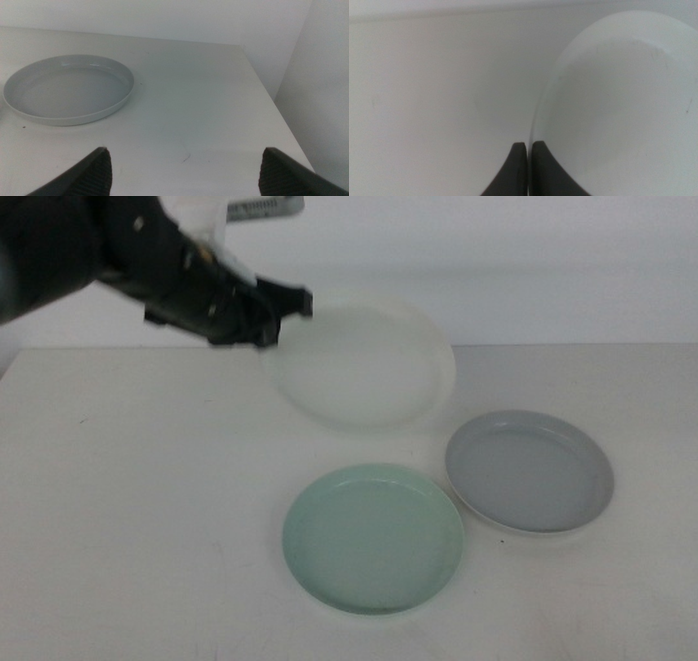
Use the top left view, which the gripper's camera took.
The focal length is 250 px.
Work out how far left or right the grey bowl at (68,89) is from the claw. Answer in a sentence.
Answer:
The arm's lateral step to align the jaws with the grey bowl at (68,89) is 17.8 cm to the left.
Would moving the gripper 10 cm in its pointing direction leave it still before the grey bowl at (68,89)?
Answer:
Yep
